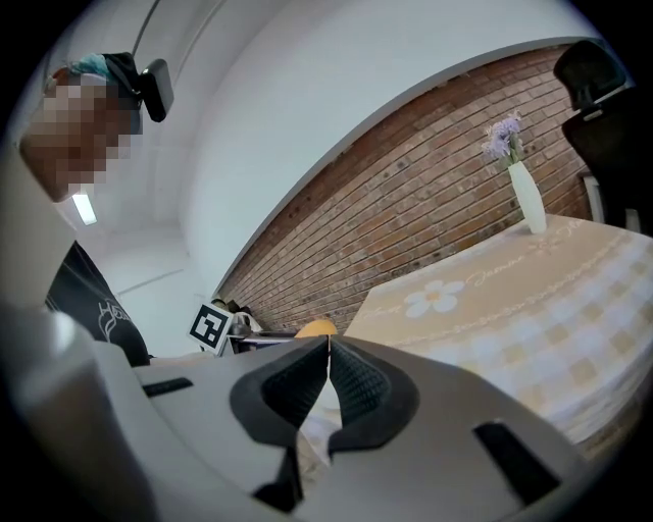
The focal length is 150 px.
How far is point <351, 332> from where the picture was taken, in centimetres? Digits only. 46.2
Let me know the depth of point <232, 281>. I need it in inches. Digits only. 74.9
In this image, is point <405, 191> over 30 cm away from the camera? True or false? true
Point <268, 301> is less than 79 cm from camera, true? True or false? false
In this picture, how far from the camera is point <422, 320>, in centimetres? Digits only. 32.6
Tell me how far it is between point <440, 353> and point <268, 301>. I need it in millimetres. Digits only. 1591
